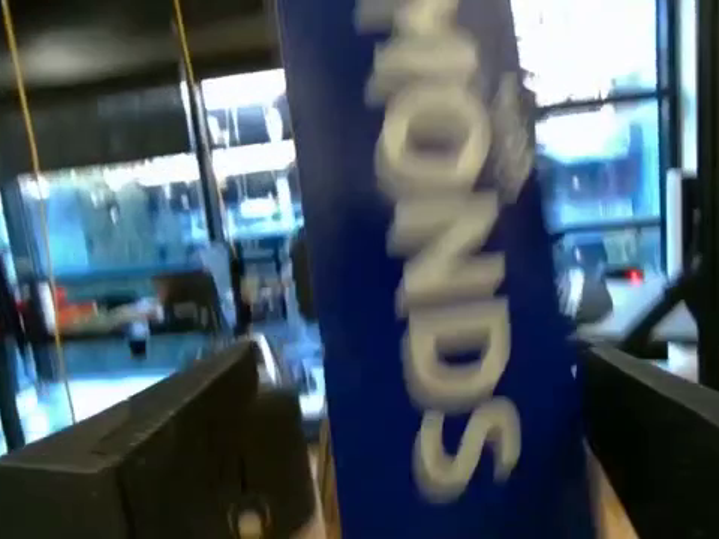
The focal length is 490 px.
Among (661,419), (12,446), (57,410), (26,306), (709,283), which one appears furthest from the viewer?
(57,410)

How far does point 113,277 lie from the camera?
3.593 m

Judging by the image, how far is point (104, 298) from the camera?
2.616 m

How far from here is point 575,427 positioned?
0.298ft

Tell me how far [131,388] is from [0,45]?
249.5 centimetres

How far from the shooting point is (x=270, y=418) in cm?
49.3

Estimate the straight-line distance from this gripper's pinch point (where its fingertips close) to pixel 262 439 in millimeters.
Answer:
425

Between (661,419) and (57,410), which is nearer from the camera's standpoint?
(661,419)

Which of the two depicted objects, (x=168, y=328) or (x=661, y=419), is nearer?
(x=661, y=419)

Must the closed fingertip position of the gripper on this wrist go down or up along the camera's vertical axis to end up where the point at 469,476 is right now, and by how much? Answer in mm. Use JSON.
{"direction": "down", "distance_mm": 18}

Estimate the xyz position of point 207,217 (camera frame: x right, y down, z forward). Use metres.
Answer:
(-1.078, -0.367, 3.456)

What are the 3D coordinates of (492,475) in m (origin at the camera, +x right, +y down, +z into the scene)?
(0.025, 0.038, 0.089)

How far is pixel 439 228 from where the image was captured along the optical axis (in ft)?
0.288

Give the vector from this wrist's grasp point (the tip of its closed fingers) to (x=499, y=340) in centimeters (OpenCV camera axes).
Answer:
(1.4, -0.7, -2.1)

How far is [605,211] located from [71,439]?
3.638 m

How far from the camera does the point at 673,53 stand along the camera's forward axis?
2.937 meters

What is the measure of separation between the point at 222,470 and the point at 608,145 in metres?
3.619

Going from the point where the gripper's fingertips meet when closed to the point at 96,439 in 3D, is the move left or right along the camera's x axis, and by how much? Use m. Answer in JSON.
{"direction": "left", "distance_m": 0.046}

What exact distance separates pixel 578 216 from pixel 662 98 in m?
0.871

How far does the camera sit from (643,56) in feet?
9.891

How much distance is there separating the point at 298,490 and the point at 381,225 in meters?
0.495

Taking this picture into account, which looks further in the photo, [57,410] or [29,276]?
[57,410]

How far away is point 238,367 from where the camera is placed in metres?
0.095

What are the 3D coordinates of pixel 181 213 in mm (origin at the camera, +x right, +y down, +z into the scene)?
(-1263, -400, 3466)

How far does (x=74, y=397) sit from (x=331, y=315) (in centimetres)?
388.9

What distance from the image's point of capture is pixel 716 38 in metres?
0.565

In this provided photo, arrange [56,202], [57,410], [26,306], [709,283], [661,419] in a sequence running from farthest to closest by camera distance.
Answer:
[56,202] → [57,410] → [26,306] → [709,283] → [661,419]
